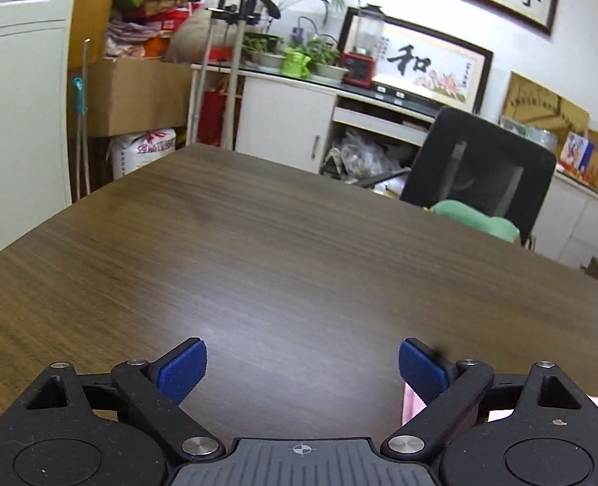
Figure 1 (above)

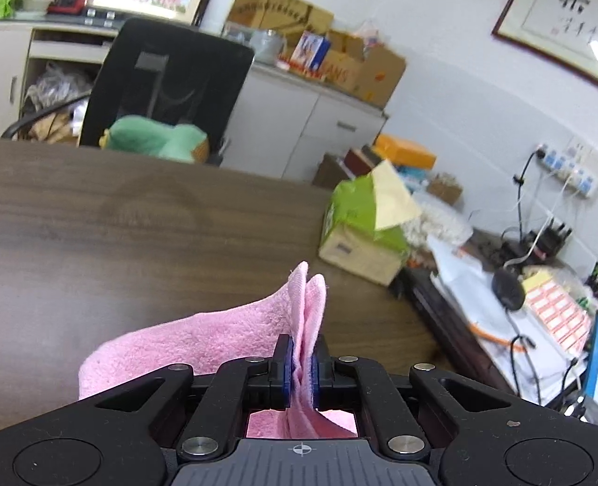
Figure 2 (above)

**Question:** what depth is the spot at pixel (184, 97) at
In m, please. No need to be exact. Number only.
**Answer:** 0.89

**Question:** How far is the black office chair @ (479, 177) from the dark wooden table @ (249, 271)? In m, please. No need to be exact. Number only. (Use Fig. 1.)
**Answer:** 0.96

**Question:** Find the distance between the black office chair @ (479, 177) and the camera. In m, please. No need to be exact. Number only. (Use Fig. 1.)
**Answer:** 1.00

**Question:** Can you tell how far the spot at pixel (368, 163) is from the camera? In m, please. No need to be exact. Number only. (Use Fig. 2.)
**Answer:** 1.24

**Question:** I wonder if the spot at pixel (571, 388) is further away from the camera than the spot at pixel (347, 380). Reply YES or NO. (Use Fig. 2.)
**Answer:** YES

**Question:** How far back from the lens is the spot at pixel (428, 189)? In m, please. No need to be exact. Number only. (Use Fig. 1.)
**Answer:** 1.10

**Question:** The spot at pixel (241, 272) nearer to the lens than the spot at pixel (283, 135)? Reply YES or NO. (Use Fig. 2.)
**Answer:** YES

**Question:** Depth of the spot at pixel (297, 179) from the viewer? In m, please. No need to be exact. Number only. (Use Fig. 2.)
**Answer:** 1.71

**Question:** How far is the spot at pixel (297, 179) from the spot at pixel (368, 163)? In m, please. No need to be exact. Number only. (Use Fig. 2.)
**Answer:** 0.53

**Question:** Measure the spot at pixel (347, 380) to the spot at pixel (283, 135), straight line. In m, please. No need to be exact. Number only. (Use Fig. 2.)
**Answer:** 1.55

